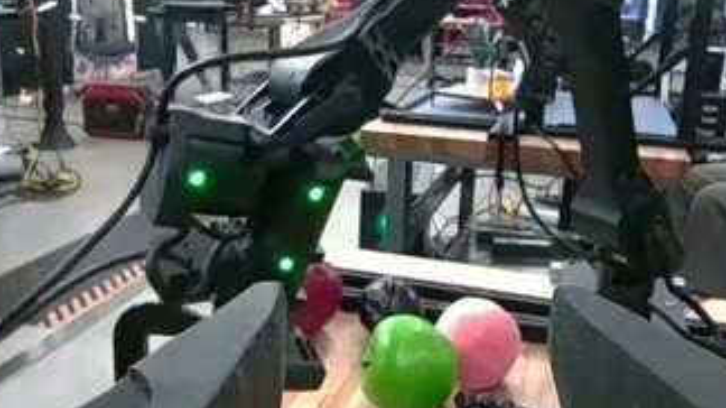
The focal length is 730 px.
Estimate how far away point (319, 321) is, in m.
0.725
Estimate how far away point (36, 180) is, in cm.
403.5
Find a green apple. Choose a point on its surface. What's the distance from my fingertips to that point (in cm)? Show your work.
Where the fingertips would meet: at (432, 321), depth ≈ 11.0 cm
Green apple: at (408, 359), depth ≈ 57.0 cm
Ahead = object depth - fingertip depth = 57.0 - 11.0 = 46.0 cm
Right of the fingertips ≈ 2.4 cm
Down from the fingertips ≈ 11.1 cm
Straight-line distance = √(ahead² + right² + down²) = √(46.0² + 2.4² + 11.1²) = 47.4 cm
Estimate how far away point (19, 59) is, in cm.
477.7
